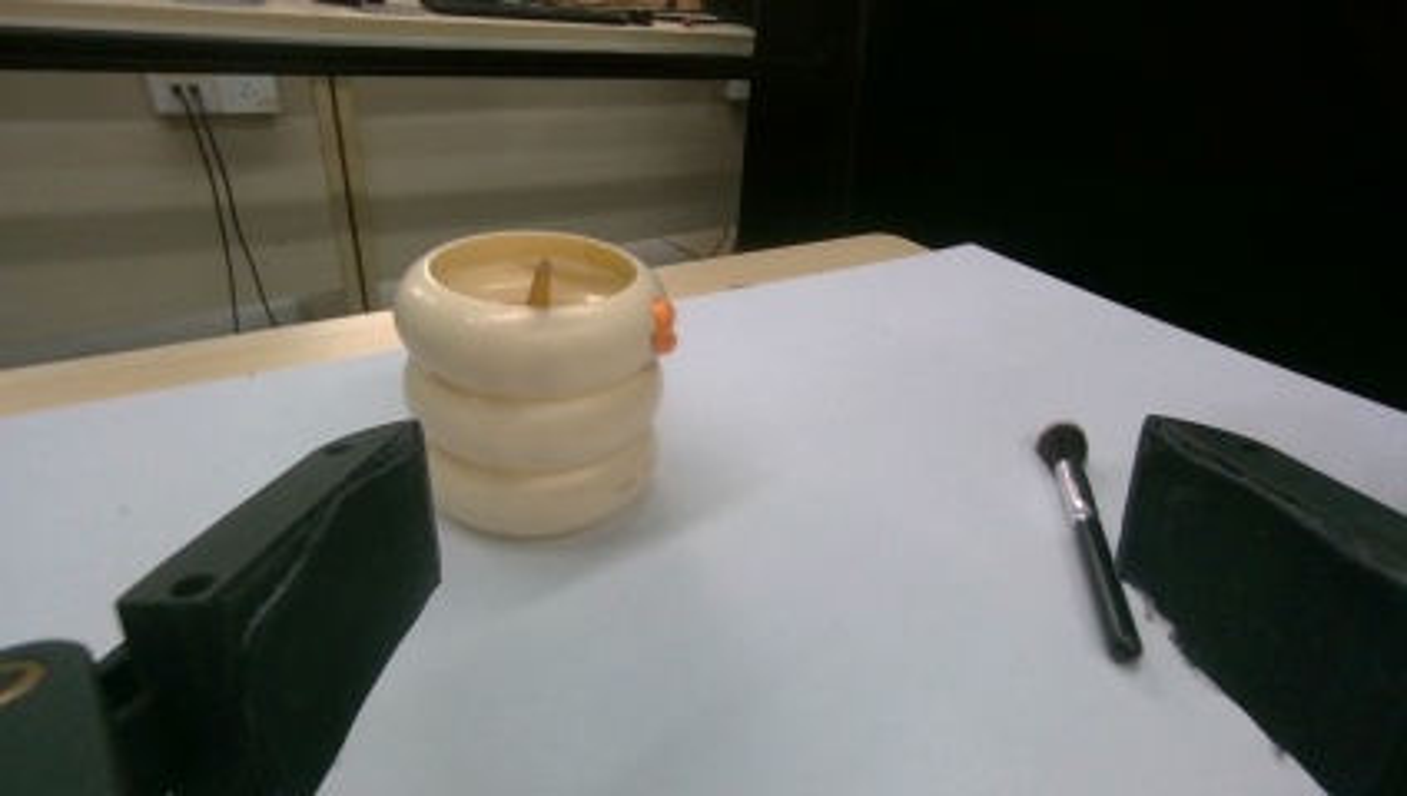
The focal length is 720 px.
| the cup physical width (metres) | 0.096 |
